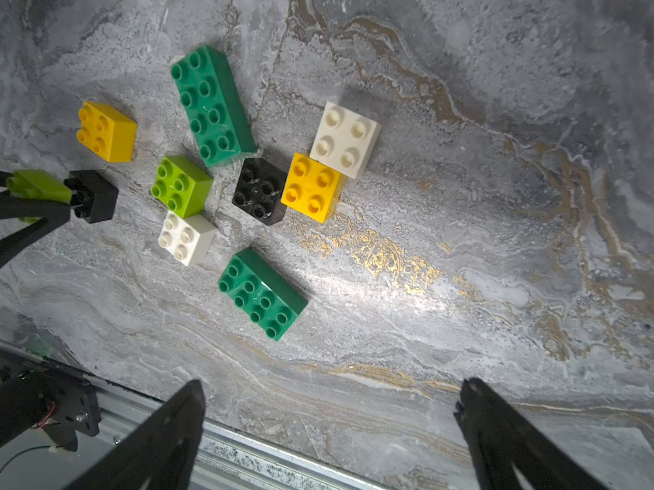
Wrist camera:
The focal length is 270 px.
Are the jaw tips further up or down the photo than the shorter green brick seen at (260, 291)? down
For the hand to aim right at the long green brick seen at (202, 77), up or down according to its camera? up
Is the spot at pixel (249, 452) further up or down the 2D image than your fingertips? down
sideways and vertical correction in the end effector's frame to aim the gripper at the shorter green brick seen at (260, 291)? left: 5.8 centimeters and down: 3.5 centimeters
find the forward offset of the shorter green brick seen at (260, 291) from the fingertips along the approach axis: 10.3 centimeters
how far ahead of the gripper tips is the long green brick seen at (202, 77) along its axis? 13.8 centimeters
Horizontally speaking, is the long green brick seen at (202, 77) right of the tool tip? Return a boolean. false
